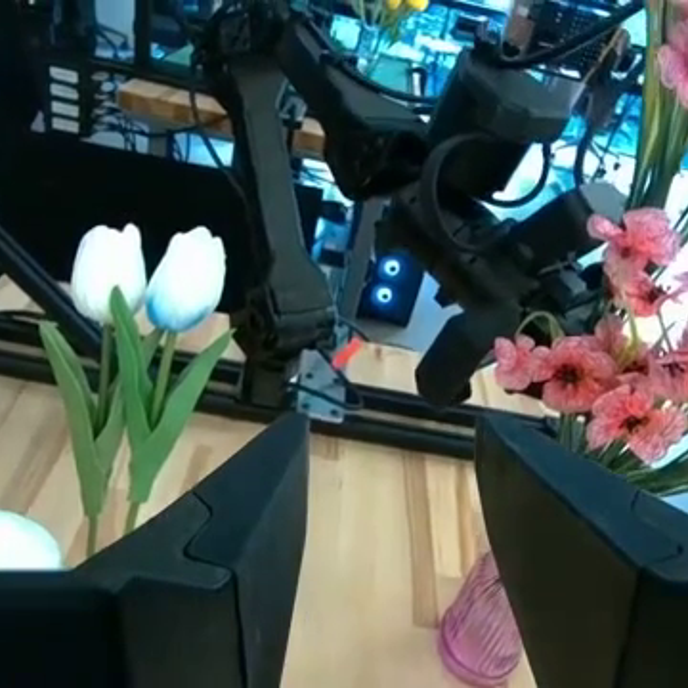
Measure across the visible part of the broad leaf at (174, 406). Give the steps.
Real size ≈ 8.2 cm
Edge pixels: (130, 491), (205, 349)
Apparent size = sqrt((205 - 130)^2 + (491 - 349)^2) = 161 px
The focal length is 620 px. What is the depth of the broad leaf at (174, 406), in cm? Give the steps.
Distance from the camera = focal length * real size / apparent size = 620 * 8.2 / 161 = 31.6 cm
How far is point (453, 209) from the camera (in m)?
0.386
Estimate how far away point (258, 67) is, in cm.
56.8
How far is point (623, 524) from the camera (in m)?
0.066
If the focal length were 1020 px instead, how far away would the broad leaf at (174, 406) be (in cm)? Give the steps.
Distance from the camera = focal length * real size / apparent size = 1020 * 8.2 / 161 = 52.0 cm
